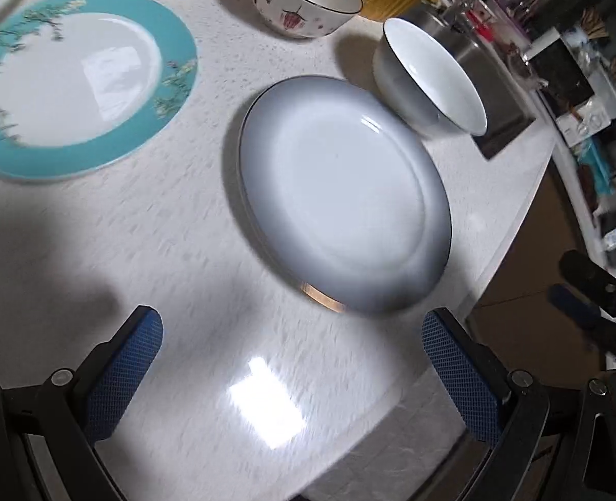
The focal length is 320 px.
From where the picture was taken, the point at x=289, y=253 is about 19.9 cm away.
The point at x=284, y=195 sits 21.3 cm from the camera.
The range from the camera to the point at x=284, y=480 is 15.9 cm.
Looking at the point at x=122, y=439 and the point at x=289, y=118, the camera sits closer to the point at x=122, y=439.
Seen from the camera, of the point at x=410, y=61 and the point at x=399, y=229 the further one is the point at x=410, y=61.
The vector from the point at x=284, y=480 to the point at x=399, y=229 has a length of 21.0 cm.
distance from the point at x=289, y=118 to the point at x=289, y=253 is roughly 10.9 cm
